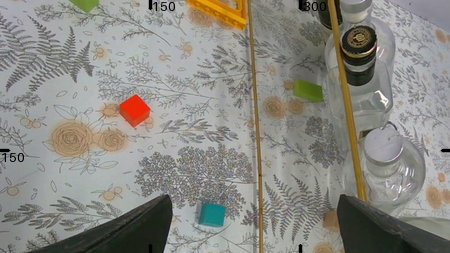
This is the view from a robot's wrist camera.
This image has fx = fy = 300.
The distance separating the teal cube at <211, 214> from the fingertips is 21.6 cm.
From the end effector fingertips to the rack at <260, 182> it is 26.4 cm.
